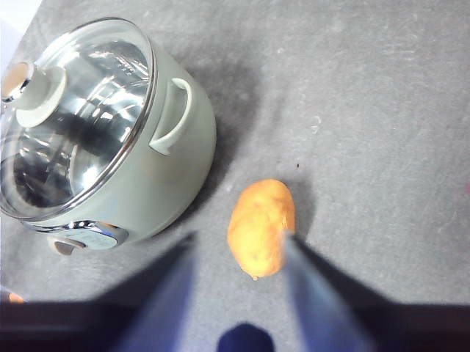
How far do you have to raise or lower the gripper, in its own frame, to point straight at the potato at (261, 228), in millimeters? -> 78 down
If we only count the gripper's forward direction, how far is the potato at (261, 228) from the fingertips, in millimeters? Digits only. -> 140
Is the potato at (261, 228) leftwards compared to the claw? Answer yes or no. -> no
